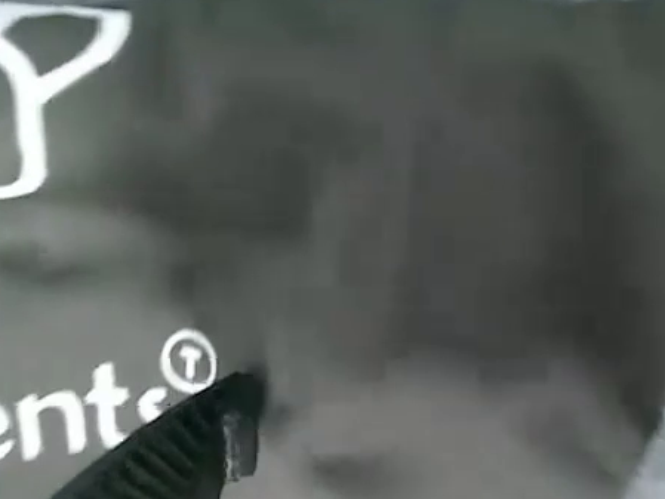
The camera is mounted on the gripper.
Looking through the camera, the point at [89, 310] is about 12 cm away.
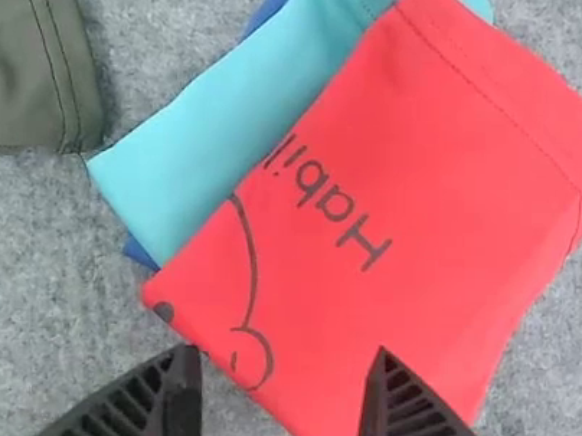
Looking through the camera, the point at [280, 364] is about 25 cm away.
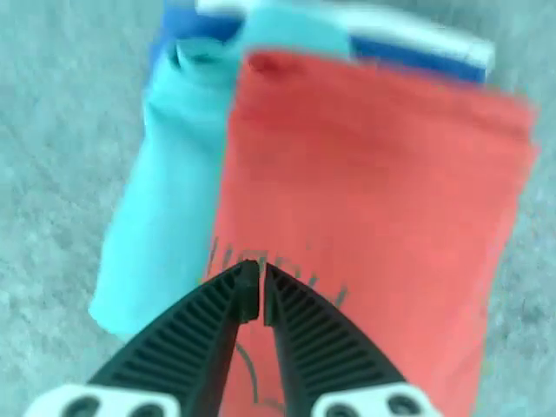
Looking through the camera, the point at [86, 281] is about 22 cm away.
